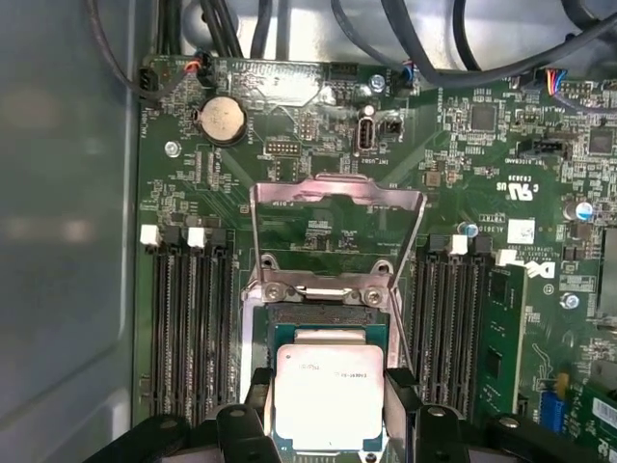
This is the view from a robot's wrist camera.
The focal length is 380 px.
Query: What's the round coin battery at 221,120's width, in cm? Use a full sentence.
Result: The width of the round coin battery at 221,120 is 2.2cm.
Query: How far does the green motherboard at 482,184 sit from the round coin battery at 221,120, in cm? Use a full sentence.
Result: The distance of the round coin battery at 221,120 from the green motherboard at 482,184 is about 12.8cm.
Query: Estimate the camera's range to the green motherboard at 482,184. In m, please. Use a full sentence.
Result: The distance between the lens and the green motherboard at 482,184 is 0.185m.
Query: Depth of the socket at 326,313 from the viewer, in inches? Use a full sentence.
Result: The depth of the socket at 326,313 is 6.4in.
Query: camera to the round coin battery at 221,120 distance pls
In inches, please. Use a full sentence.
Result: The round coin battery at 221,120 lies at roughly 6.9in from the camera.
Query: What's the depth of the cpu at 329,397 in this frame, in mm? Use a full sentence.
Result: Seen from the camera, the cpu at 329,397 lies at a depth of 151mm.
